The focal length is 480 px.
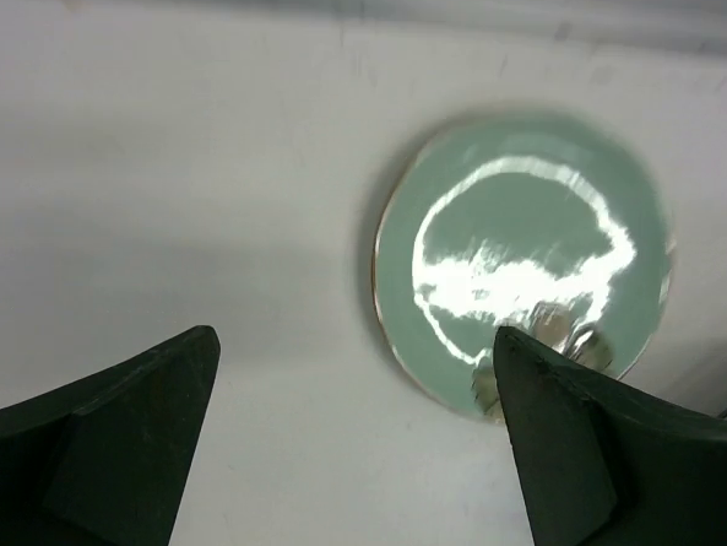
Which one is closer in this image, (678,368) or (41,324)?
(41,324)

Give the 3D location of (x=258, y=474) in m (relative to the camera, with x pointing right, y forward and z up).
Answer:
(-0.067, 0.302, -0.128)

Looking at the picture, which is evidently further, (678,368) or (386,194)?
(678,368)

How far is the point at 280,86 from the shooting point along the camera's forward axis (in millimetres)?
289

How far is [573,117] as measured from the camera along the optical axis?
311 millimetres

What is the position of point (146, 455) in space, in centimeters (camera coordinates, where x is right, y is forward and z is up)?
(-4.7, 10.3, -4.0)

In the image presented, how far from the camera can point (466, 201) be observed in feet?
0.99

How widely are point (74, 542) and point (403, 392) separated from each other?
24.4cm

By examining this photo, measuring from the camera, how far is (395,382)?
0.31m

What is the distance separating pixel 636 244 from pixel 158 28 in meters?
0.33

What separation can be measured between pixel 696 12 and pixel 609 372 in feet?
0.83

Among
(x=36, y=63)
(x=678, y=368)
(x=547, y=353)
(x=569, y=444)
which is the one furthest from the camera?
(x=678, y=368)

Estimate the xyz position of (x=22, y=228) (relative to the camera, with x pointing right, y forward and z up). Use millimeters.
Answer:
(-194, 274, 25)

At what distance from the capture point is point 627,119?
31.9cm

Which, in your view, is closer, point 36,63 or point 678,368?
point 36,63

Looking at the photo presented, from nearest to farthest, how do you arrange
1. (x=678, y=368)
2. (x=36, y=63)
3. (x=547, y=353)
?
(x=547, y=353)
(x=36, y=63)
(x=678, y=368)

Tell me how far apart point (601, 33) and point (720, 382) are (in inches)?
10.30

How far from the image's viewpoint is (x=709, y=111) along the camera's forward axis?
1.073ft

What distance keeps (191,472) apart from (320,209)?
7.20 inches

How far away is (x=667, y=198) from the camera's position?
1.071ft

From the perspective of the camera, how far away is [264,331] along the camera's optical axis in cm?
29.5

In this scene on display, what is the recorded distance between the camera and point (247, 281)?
0.958 feet

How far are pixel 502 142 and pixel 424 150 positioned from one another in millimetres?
49
